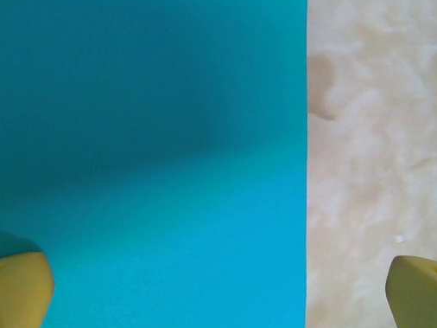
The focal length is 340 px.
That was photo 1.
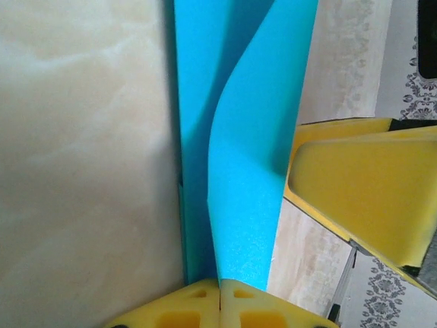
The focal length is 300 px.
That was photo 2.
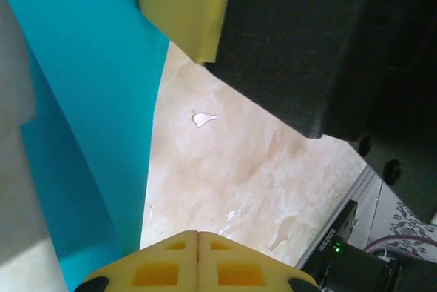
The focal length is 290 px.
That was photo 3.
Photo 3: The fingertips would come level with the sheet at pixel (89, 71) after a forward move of 1.9cm.
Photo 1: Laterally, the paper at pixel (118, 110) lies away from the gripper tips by 2.8cm to the left.
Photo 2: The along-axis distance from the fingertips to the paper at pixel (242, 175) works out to 1.4cm.
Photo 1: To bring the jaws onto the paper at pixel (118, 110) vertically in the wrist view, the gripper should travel 3.9cm up.
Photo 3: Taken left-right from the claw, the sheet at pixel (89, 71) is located 3.3cm to the left.
